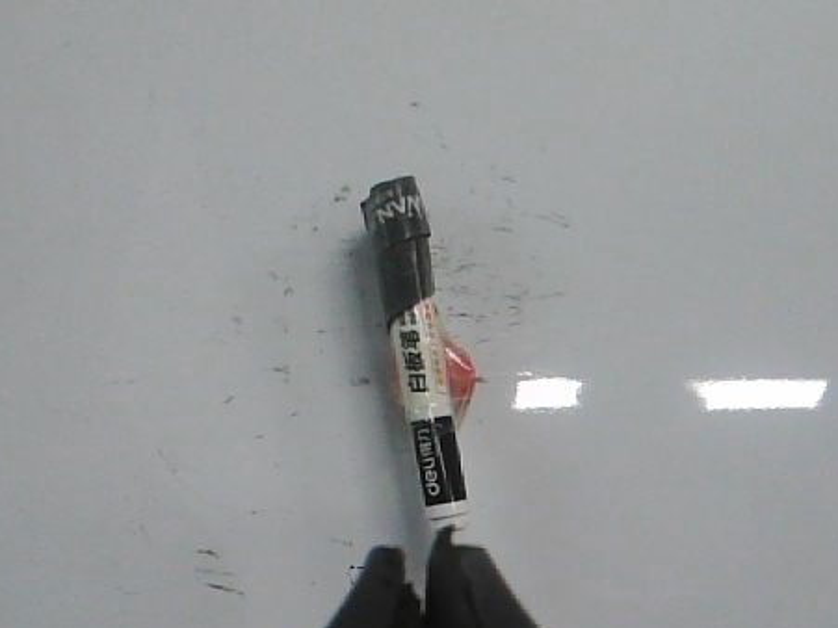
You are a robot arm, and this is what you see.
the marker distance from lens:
285 millimetres
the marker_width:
15 millimetres
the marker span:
112 millimetres
